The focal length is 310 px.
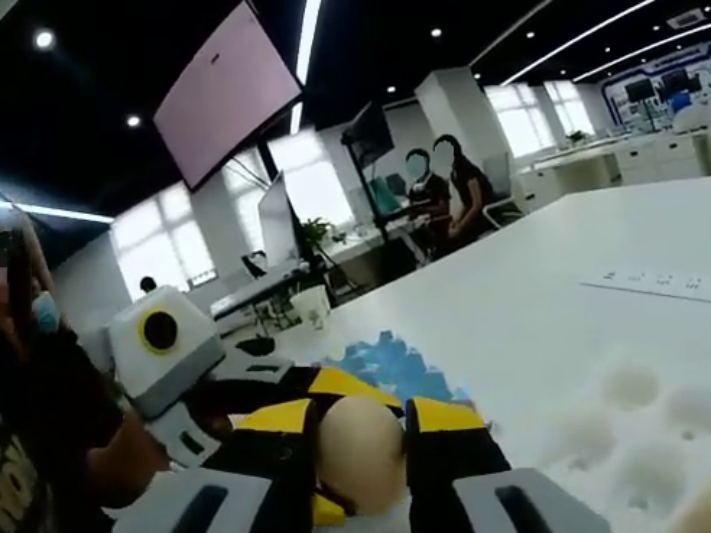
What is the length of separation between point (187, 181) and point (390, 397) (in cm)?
108.8

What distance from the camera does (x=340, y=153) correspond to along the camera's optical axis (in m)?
4.66

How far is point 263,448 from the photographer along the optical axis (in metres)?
0.07

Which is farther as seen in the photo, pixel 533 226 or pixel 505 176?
pixel 505 176

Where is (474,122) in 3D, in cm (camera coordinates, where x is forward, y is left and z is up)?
(374.2, -168.5, 204.2)

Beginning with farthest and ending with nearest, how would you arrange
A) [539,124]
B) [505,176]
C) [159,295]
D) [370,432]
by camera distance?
[539,124]
[505,176]
[159,295]
[370,432]

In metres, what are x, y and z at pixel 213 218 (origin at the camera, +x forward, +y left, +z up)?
(4.479, 2.282, 0.754)

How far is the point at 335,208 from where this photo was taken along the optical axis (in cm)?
465.3

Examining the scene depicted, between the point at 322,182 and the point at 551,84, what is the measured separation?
18.081ft

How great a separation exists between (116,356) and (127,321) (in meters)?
0.02

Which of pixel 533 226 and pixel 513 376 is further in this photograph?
pixel 533 226

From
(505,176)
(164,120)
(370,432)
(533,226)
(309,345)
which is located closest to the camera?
(370,432)

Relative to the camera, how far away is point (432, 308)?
477mm

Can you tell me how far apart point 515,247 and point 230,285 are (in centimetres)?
455.9

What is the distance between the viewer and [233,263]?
4.56 metres

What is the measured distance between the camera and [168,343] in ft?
0.49

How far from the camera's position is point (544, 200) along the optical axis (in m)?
2.71

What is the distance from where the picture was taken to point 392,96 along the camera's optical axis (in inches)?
171.13

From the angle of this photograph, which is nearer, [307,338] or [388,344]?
[388,344]

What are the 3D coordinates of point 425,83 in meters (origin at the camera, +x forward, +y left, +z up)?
(3.828, -1.026, 2.700)

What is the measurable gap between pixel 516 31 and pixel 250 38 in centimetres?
436.3

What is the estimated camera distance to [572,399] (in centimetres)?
15.0

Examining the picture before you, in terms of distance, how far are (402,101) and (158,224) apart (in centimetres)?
460.5
